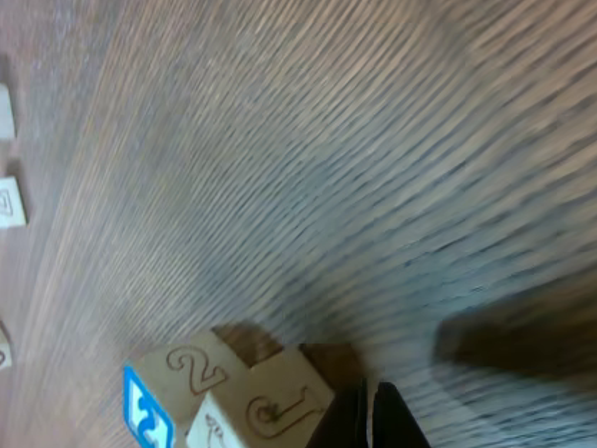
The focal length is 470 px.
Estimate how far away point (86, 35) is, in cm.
18.0
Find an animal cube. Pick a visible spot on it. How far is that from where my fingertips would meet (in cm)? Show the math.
Where the fingertips would meet: pixel (367, 404), depth ≈ 9.5 cm
Animal cube: pixel (171, 377), depth ≈ 14.0 cm
Ahead = object depth − fingertip depth = 14.0 − 9.5 = 4.5 cm
Right of the fingertips ≈ -6.0 cm
Down from the fingertips ≈ 0.9 cm
Distance = √(ahead² + right² + down²) = √(4.5² + (-6.0)² + 0.9²) = 7.6 cm
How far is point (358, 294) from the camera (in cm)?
11.4
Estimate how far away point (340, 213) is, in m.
0.112
